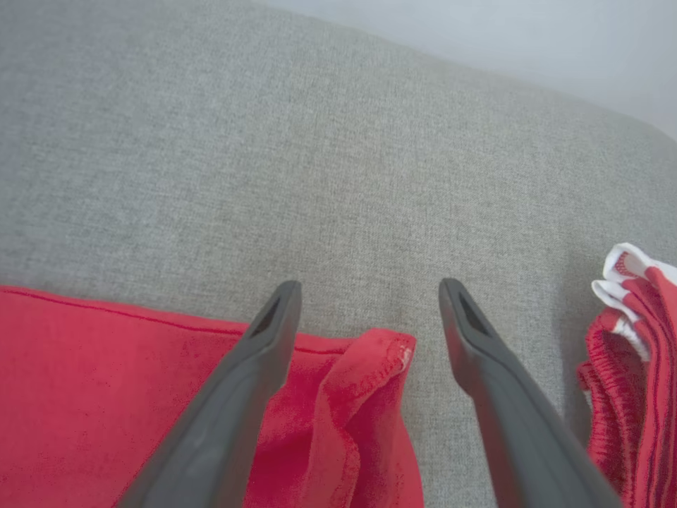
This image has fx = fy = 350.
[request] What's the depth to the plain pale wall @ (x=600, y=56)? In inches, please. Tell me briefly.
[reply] Around 13.7 in.
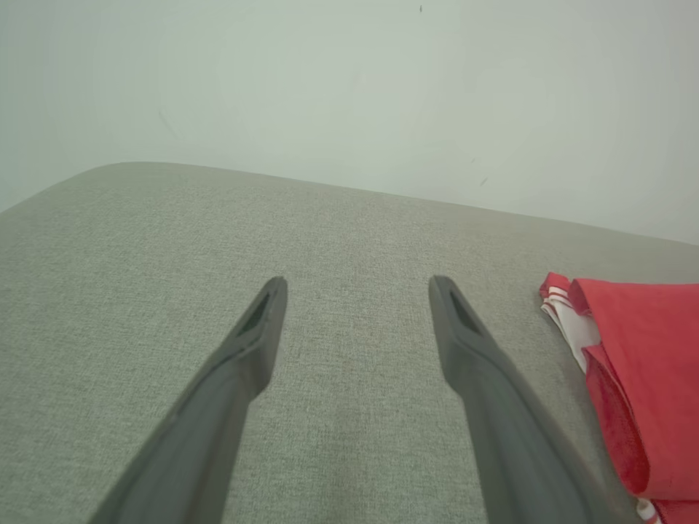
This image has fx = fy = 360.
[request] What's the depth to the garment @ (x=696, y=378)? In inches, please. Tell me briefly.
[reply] Around 8.1 in.
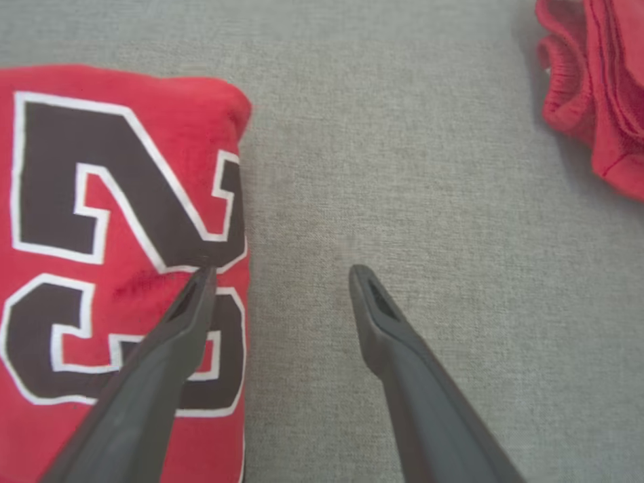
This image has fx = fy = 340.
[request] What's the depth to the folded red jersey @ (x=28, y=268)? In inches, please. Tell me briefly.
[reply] Around 3.4 in.
